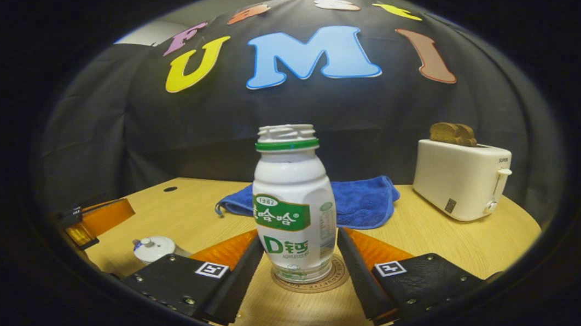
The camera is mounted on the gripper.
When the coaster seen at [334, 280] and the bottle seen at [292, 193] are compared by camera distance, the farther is the coaster.
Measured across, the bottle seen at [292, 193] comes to 56 mm.
